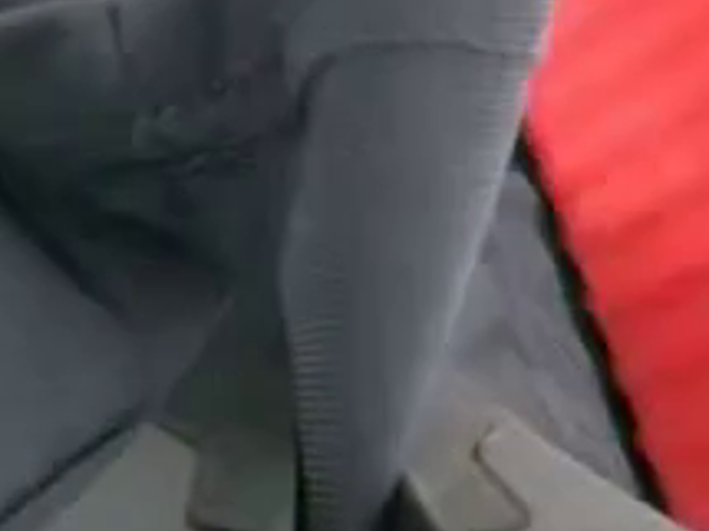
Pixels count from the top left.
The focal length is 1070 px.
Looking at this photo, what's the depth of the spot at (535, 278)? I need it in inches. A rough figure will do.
17 in
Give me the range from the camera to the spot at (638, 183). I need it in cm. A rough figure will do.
42 cm
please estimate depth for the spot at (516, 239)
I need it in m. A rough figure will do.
0.43 m
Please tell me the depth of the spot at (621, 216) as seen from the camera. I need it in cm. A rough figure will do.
42 cm
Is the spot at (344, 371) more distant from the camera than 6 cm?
yes
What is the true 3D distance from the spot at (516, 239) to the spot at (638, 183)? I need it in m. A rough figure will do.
0.05 m
